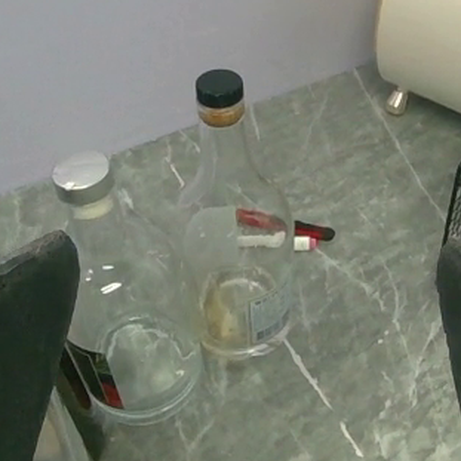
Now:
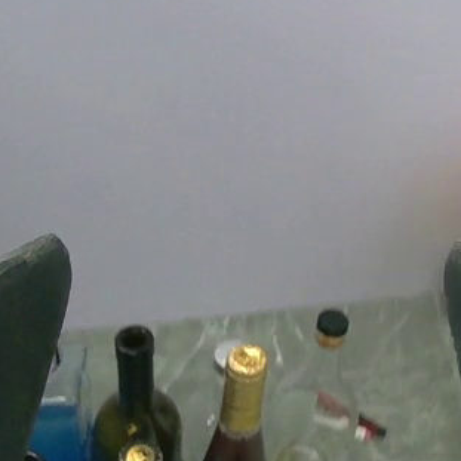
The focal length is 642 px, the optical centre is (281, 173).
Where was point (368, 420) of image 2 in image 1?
[308, 226]
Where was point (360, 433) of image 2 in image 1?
[302, 243]
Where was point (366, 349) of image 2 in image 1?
[287, 146]
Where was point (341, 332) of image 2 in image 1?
[234, 99]
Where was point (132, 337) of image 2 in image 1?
out of view
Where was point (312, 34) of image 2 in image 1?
out of view
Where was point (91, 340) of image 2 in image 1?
out of view
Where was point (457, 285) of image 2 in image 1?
on the gripper
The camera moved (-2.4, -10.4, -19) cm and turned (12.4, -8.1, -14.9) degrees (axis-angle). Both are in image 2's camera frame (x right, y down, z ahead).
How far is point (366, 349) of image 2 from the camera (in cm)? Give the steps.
In image 1: (287, 146)
Lens distortion: small
Without the rotation = (287, 146) rotated by (-12.4, 8.1, 14.9) degrees = (367, 300)
Disparity in y = 300 - 349 = -49 px
Pixels from centre = 300 - 173 = 127 px
Depth = (focal length * move down - pixels from centre * move ahead) / disparity = (642 * (-10.4) - 127 * (-19)) / (-49) = (-6676.8 - (-2413)) / (-49) = -4263.8 / (-49) = 87.0 cm
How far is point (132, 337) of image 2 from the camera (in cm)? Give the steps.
In image 1: out of view, so can't triangulate
Estimated depth ≈ 49.0 cm
